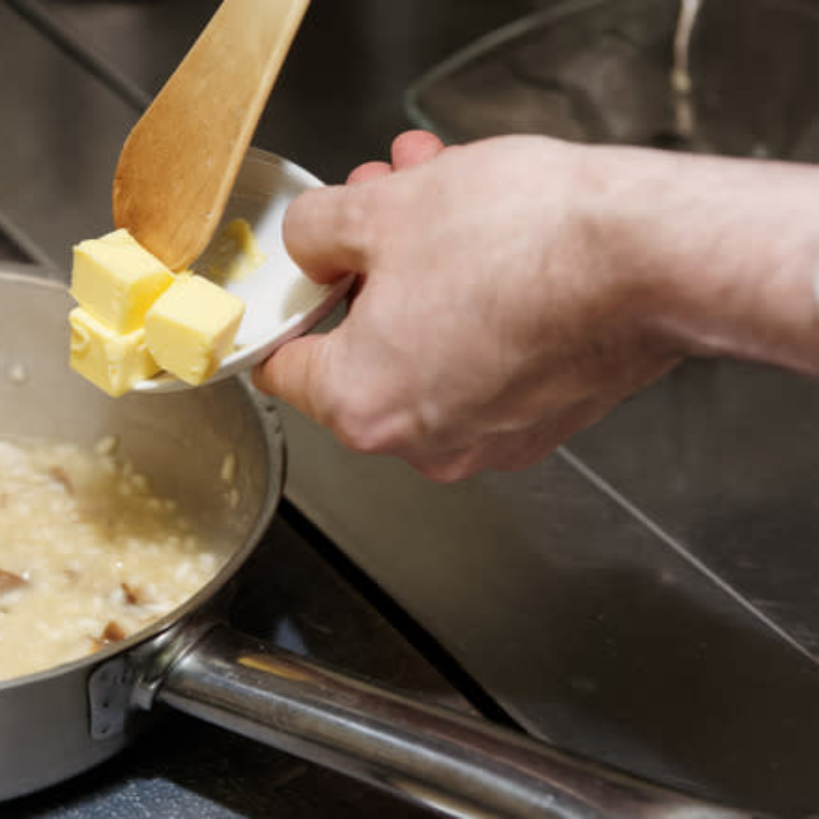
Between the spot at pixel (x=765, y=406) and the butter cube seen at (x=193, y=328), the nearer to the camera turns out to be the butter cube seen at (x=193, y=328).
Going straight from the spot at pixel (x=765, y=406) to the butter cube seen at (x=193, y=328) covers 31.6 centimeters.
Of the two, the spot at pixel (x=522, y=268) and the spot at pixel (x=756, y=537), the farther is the spot at pixel (x=756, y=537).
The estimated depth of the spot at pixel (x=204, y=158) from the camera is 61.4 centimeters.
